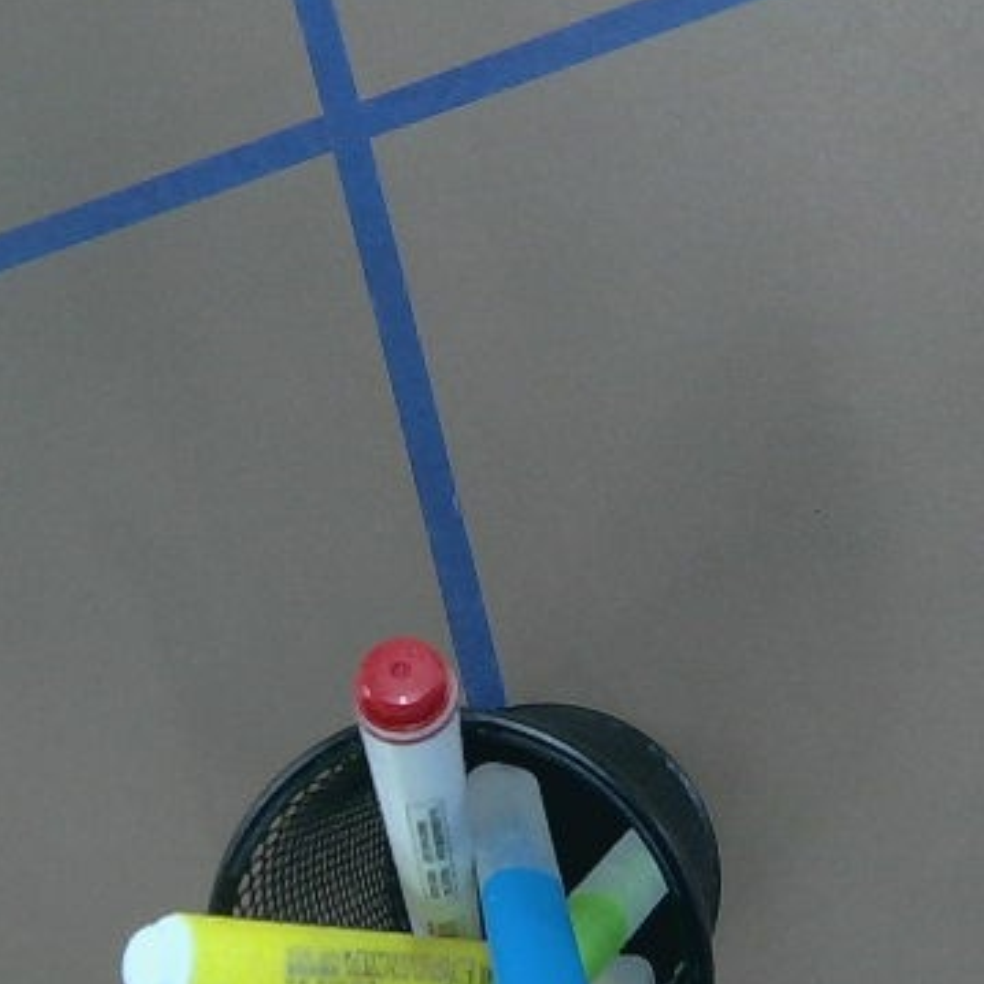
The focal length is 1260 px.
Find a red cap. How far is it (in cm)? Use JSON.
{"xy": [404, 692], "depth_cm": 19.6}
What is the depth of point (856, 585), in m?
0.297
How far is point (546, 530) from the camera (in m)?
0.313
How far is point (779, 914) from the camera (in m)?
0.298
